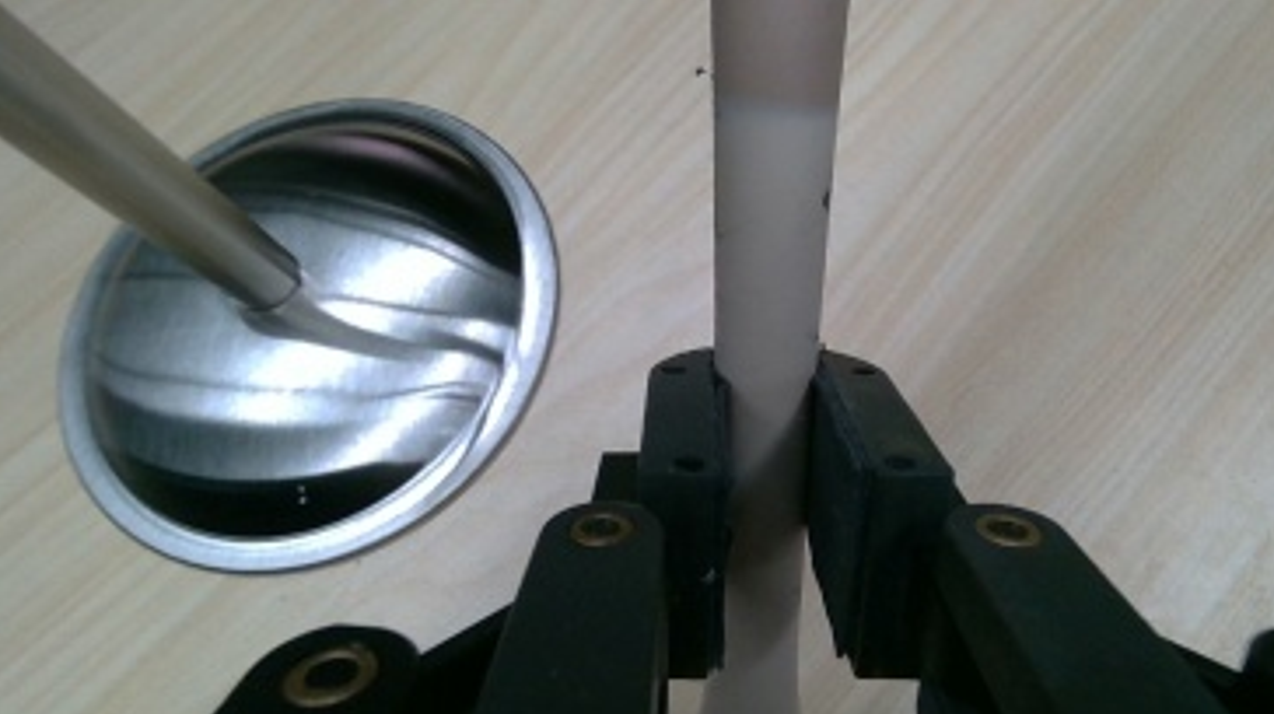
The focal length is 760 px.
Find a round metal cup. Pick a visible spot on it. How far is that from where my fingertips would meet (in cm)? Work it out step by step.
Where the fingertips would meet: at (778, 430), depth ≈ 11.2 cm
Round metal cup: at (264, 442), depth ≈ 20.2 cm
Ahead = object depth - fingertip depth = 20.2 - 11.2 = 9.0 cm
Right of the fingertips ≈ -12.9 cm
Down from the fingertips ≈ 0.5 cm
Distance = sqrt(ahead^2 + right^2 + down^2) = sqrt(9.0^2 + (-12.9)^2 + 0.5^2) = 15.7 cm
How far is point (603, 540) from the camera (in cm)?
7.3
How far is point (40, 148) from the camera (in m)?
0.141
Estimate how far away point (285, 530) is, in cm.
19.4
